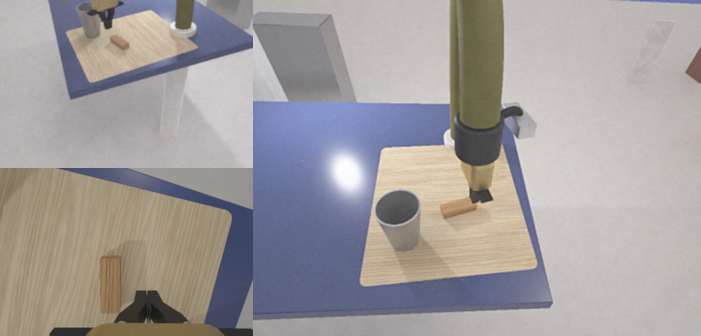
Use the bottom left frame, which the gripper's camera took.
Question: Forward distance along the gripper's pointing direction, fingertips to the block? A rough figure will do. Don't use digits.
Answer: six centimetres

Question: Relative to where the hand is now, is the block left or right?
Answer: left

